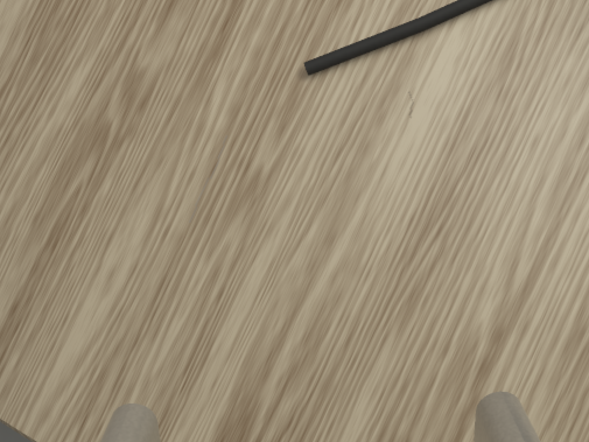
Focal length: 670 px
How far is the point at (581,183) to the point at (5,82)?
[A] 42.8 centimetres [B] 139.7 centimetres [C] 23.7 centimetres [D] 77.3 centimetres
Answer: [C] 23.7 centimetres
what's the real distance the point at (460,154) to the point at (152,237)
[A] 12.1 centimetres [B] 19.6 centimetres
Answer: [A] 12.1 centimetres
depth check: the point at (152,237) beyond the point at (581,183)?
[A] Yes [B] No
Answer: [A] Yes
